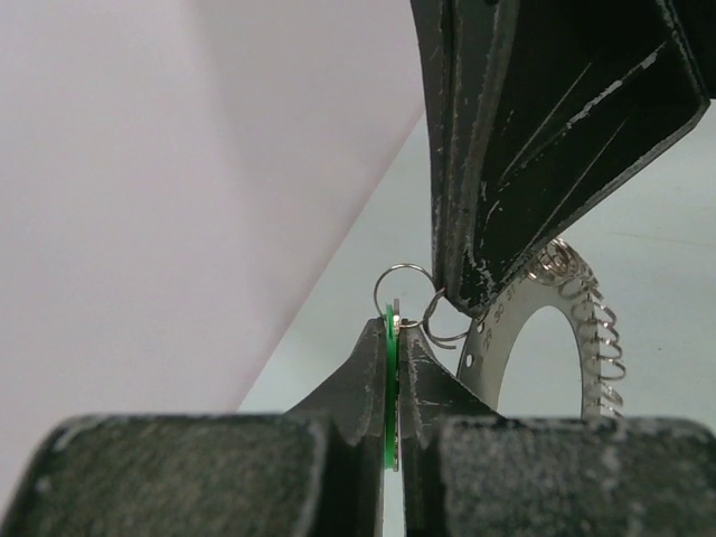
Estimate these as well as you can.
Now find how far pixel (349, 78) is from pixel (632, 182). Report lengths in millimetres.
roughly 448 millimetres
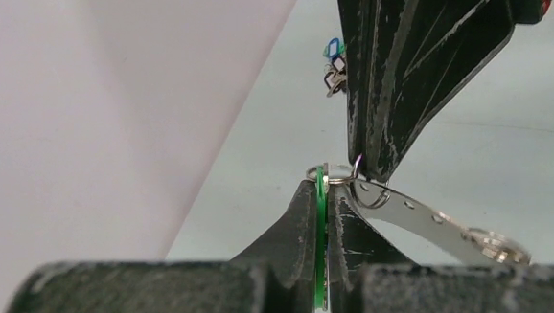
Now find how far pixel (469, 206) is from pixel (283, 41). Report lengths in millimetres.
roughly 518 millimetres
